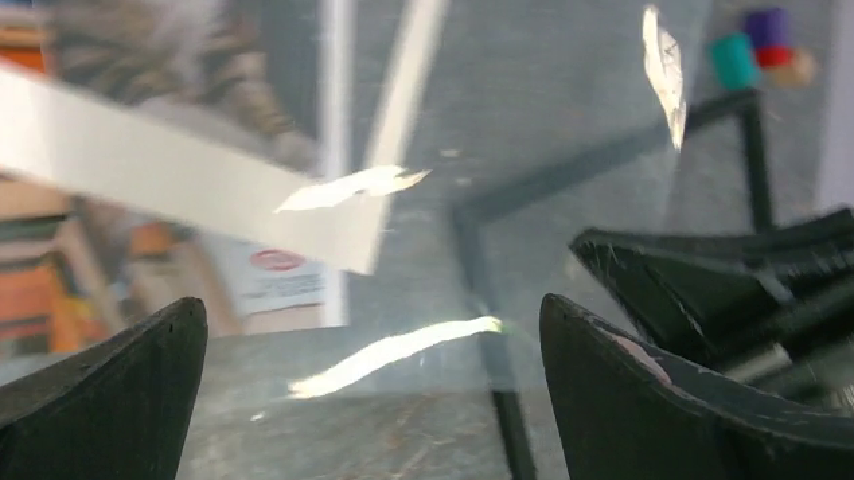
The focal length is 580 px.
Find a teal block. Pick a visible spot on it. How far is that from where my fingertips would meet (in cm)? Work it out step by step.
Where the fingertips would meet: at (370, 308), depth ≈ 14.9 cm
Teal block: at (734, 59), depth ≈ 58.6 cm
Ahead = object depth - fingertip depth = 58.6 - 14.9 = 43.7 cm
Right of the fingertips ≈ 36.5 cm
Down from the fingertips ≈ -19.8 cm
Total distance = sqrt(ahead^2 + right^2 + down^2) = sqrt(43.7^2 + 36.5^2 + (-19.8)^2) = 60.3 cm
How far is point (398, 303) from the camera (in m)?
0.413
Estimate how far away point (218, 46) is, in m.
0.336
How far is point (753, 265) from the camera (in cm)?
25.8
